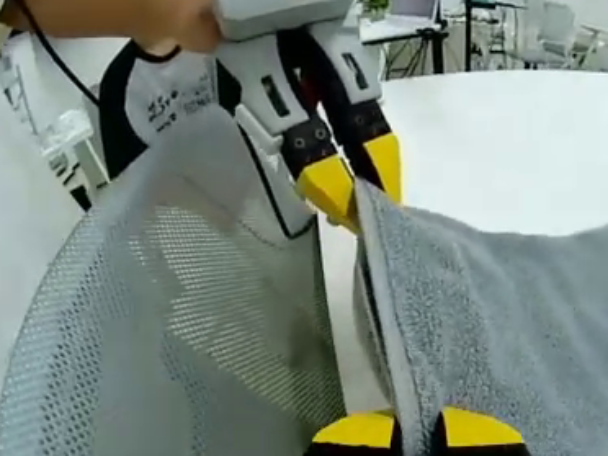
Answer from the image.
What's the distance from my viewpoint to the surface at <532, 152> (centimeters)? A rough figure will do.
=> The depth is 39 centimeters.
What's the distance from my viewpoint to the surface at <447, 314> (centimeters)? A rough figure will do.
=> The depth is 13 centimeters.
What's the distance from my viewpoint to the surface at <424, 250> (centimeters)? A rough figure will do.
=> The depth is 15 centimeters.
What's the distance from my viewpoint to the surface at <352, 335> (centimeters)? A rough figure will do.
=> The depth is 25 centimeters.
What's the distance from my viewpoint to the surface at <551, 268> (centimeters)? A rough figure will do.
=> The depth is 22 centimeters.
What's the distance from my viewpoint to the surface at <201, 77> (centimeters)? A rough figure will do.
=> The depth is 91 centimeters.
